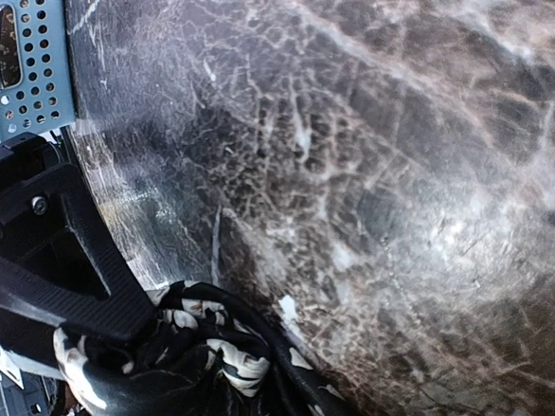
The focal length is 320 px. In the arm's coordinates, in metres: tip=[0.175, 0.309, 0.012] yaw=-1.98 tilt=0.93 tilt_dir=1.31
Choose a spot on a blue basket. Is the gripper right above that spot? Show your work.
Blue basket: pixel (36, 104)
Spot straight below the gripper: (244, 392)
Offset right in the image ~ -0.308 m
Offset up in the image ~ 0.060 m
Image right, in the arm's axes = (cos(yaw), sin(yaw)) = (cos(-1.98), sin(-1.98)) = (-0.398, -0.917)
Image up, in the arm's axes = (-sin(yaw), cos(yaw)) = (0.917, -0.398)
Move = offset right * image right + offset up * image up = -0.308 * (-0.398, -0.917) + 0.060 * (0.917, -0.398) = (0.178, 0.259) m
Target = tip + move = (0.175, 0.309) + (0.178, 0.259) = (0.353, 0.568) m
Length of the move = sqrt(0.178**2 + 0.259**2) = 0.314 m
Lined up (within 0.02 m)? 0.314 >= 0.02, so no
